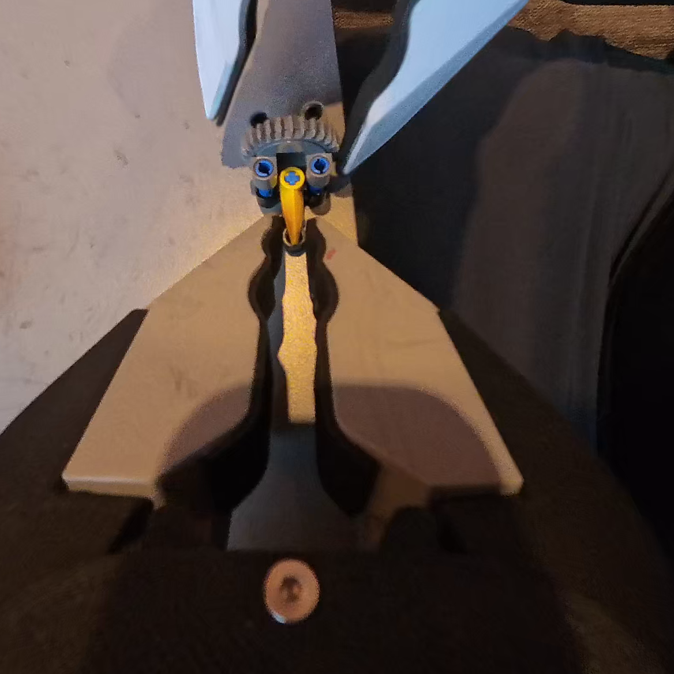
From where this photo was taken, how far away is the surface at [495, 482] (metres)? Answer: It's roughly 0.071 m from the lens.
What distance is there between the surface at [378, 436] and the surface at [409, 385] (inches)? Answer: Looks like 0.5 in.
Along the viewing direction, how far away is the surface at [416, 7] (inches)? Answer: 3.9 in from the camera.
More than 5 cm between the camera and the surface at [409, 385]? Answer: yes
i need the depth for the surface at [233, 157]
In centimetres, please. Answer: Roughly 15.0 cm from the viewpoint.
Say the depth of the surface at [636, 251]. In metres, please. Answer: 0.250 m from the camera.
